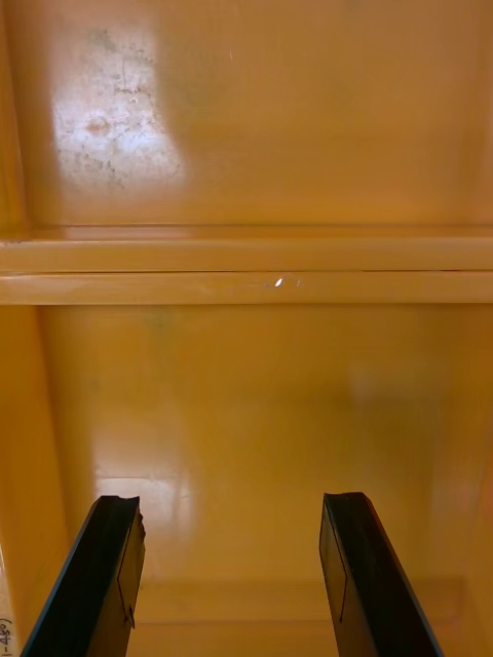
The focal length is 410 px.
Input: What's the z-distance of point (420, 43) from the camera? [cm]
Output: about 22.0 centimeters
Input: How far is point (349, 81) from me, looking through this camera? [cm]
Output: about 22.4 centimeters
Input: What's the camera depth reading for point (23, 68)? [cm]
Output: about 22.2 centimeters
